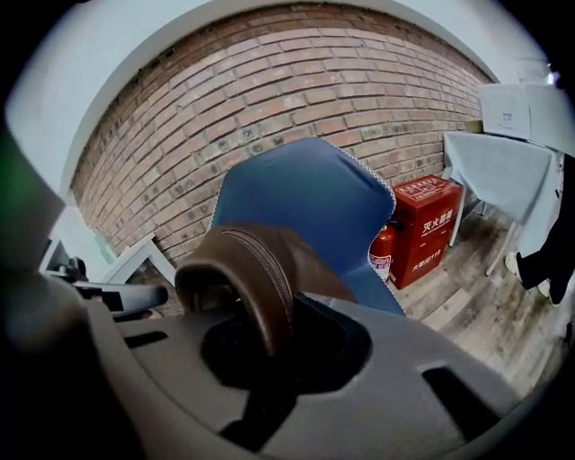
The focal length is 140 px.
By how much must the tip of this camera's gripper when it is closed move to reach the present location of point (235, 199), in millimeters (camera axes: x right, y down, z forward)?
(-118, -118, 203)

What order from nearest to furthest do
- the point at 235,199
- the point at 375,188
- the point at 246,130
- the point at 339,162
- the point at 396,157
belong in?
the point at 375,188 → the point at 339,162 → the point at 235,199 → the point at 246,130 → the point at 396,157

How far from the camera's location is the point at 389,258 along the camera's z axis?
0.51m

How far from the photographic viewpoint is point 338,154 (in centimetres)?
28.3

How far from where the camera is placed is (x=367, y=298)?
32.1 centimetres

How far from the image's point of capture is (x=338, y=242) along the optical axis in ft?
1.09

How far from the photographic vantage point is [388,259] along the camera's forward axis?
0.52 meters

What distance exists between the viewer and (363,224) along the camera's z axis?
0.31m

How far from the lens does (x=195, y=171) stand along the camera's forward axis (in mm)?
426

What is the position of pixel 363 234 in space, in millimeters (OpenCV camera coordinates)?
(194, 18, 322)

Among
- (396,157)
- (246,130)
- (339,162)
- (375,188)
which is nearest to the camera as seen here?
(375,188)

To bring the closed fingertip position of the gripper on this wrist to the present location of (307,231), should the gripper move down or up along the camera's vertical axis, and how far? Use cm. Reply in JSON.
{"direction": "up", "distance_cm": 4.3}

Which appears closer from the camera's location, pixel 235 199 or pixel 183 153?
pixel 235 199

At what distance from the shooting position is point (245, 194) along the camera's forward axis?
0.31 metres

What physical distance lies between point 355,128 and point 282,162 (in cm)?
35.8

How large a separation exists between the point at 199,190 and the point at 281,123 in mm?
383

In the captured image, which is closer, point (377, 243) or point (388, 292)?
point (388, 292)

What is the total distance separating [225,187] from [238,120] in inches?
10.38

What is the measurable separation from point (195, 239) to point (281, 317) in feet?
2.04

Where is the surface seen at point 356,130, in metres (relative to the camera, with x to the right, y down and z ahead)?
(0.254, -0.359, 0.411)

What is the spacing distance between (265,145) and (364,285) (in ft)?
1.79

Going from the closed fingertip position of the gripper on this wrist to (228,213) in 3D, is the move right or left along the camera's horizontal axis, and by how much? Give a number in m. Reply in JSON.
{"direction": "left", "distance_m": 0.136}

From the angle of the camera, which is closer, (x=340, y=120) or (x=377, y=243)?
(x=340, y=120)

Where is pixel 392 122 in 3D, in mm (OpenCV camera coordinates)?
(430, -432, 392)

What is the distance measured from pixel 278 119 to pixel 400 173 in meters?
0.57

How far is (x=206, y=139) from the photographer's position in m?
0.38

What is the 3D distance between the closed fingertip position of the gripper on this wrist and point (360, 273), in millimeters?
363
